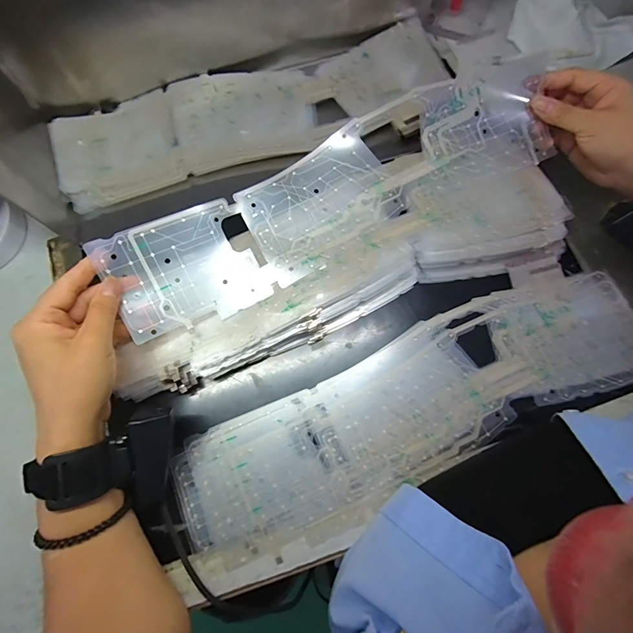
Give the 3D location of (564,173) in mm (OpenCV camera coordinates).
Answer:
(279, -161, 402)

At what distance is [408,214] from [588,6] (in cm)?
39.7

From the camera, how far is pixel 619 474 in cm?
22.1

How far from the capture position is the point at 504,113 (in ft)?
1.172

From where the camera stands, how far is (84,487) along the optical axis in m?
0.244

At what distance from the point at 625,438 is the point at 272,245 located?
0.310 meters

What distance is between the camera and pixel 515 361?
344 millimetres

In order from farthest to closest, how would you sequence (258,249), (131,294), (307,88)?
(307,88), (258,249), (131,294)

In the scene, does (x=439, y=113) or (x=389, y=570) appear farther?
(x=439, y=113)

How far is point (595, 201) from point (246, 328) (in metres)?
0.406

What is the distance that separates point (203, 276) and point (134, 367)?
0.324 feet

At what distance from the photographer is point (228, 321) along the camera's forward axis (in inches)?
12.81

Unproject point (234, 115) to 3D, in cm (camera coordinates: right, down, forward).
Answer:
(-9.5, -23.4, 41.5)

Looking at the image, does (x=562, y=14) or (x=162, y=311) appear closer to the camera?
(x=162, y=311)

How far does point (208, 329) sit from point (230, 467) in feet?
0.413

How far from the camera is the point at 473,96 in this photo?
348mm

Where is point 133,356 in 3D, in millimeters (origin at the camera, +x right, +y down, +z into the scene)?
(-160, 35, 312)

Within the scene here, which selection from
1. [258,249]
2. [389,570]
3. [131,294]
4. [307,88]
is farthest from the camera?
[307,88]

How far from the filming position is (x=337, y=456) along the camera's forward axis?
1.056ft

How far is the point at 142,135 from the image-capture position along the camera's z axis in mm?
411

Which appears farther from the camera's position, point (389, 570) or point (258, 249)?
point (258, 249)

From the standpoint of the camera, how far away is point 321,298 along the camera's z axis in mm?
324

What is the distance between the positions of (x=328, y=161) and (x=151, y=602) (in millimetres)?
395
